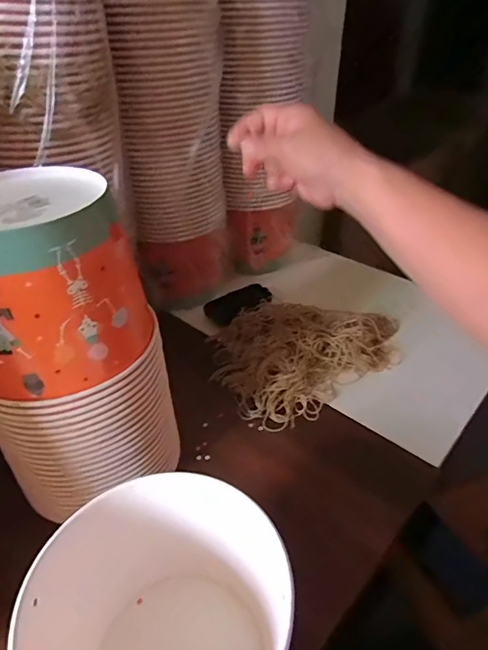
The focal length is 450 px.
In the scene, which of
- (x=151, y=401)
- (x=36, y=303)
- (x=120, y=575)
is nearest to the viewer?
(x=36, y=303)

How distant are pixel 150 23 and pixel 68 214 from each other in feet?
1.11

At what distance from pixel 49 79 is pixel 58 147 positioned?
60mm

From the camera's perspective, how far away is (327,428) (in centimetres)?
54.9

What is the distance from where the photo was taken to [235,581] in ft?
1.24

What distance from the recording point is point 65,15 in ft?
1.34

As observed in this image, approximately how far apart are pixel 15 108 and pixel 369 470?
20.30 inches

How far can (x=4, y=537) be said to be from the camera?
0.55m

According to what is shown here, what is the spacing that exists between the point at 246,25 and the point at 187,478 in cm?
57.2

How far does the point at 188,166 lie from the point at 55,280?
14.66 inches

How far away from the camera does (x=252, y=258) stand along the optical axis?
818mm

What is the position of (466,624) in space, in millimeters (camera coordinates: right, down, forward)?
(306, 414, 623)

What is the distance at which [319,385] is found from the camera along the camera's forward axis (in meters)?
0.59

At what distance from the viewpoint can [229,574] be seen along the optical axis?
0.38 meters

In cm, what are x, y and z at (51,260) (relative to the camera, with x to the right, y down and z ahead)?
(-12.7, -4.3, 29.9)

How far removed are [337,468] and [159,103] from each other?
0.49 meters

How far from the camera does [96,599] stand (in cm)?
32.0

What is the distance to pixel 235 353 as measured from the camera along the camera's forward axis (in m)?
0.65

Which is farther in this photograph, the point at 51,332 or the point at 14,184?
the point at 14,184

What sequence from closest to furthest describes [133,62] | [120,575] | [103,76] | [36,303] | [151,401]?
[36,303], [120,575], [151,401], [103,76], [133,62]

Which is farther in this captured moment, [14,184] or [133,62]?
[133,62]

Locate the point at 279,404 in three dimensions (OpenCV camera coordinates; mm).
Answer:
(45, 100, 568)

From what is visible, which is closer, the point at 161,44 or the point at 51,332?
the point at 51,332
